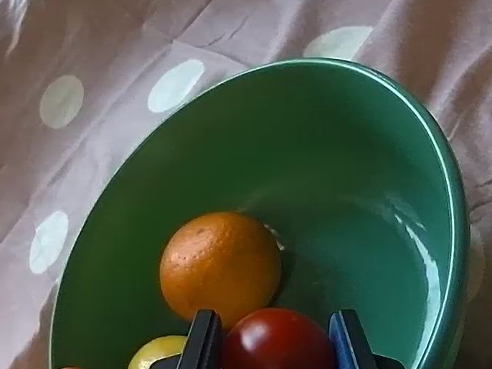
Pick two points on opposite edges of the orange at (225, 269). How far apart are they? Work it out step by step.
True span ≈ 6.1 cm
Edges: (161, 254), (280, 282)
Apparent span = √((280 - 161)² + (282 - 254)²) = 122 px
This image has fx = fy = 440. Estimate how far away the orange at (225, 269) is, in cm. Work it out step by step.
Distance from the camera = focal length · true span / apparent span = 440 · 6.1 / 122 = 22.0 cm
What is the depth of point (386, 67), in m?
0.26
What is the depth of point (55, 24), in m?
0.49
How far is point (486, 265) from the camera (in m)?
0.18
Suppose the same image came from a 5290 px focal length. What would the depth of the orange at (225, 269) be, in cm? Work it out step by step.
Distance from the camera = focal length · true span / apparent span = 5290 · 6.1 / 122 = 264.5 cm
